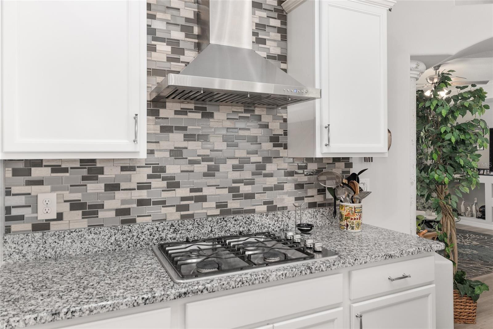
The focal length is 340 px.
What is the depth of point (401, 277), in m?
1.64
